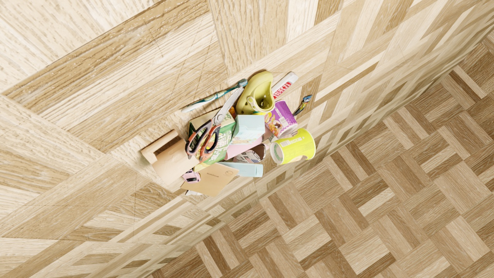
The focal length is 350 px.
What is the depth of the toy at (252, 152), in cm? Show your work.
Endpoints: (234, 162), (268, 146)
Real span: about 15.2 cm
Span in the image = sqrt((268 - 234)^2 + (162 - 146)^2) = 38 px
Distance = focal length * real span / span in the image = 350 * 15.2 / 38 = 140.0 cm
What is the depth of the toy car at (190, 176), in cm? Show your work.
Endpoints: (185, 181), (198, 172)
Real span: about 5.3 cm
Span in the image = sqrt((198 - 185)^2 + (181 - 172)^2) = 16 px
Distance = focal length * real span / span in the image = 350 * 5.3 / 16 = 115.9 cm
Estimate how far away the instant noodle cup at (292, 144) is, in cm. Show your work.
Endpoints: (272, 159), (313, 139)
Real span: about 15.3 cm
Span in the image = sqrt((313 - 272)^2 + (159 - 139)^2) = 46 px
Distance = focal length * real span / span in the image = 350 * 15.3 / 46 = 116.4 cm
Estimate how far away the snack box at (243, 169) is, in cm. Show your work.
Endpoints: (218, 163), (263, 165)
Real span: about 17.0 cm
Span in the image = sqrt((263 - 218)^2 + (165 - 163)^2) = 45 px
Distance = focal length * real span / span in the image = 350 * 17.0 / 45 = 132.2 cm
